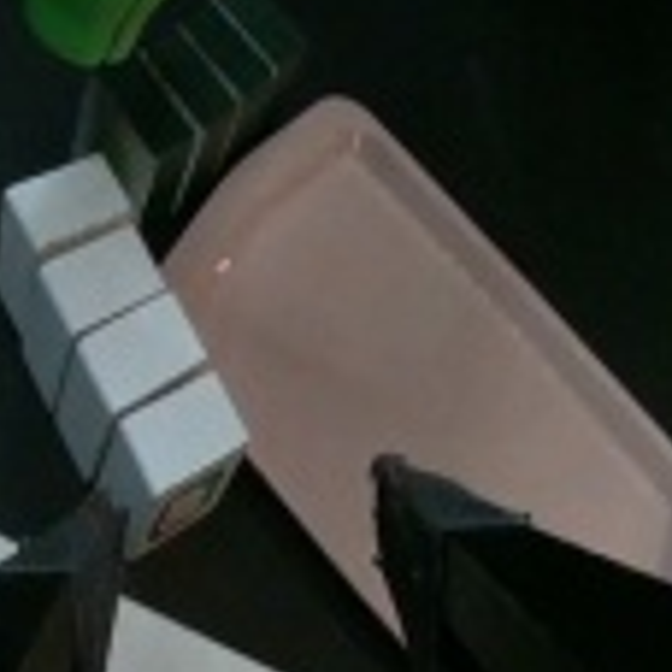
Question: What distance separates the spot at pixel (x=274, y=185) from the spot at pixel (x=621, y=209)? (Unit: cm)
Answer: I'd say 19.7 centimetres.

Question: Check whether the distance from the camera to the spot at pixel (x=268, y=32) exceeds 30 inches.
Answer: No.

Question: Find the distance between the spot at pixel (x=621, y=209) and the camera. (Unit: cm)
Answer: The spot at pixel (x=621, y=209) sits about 47.6 centimetres away.

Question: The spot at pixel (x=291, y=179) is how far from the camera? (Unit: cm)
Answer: 37.8 centimetres from the camera.

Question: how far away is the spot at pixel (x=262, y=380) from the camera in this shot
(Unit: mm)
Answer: Somewhere near 333 millimetres.

